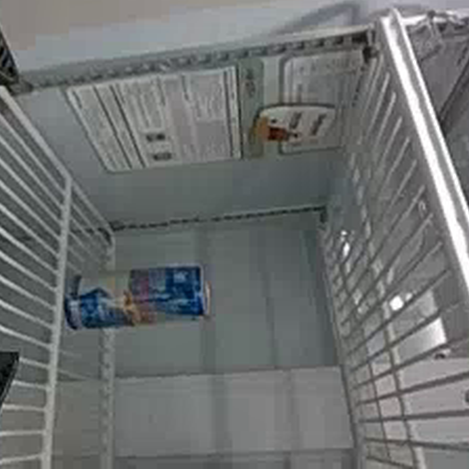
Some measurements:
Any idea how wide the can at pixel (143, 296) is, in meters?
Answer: I'd say 0.050 meters.
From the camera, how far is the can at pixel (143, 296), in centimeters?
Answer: That's 41.2 centimeters.
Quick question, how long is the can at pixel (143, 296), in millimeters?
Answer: Estimated 131 millimeters.
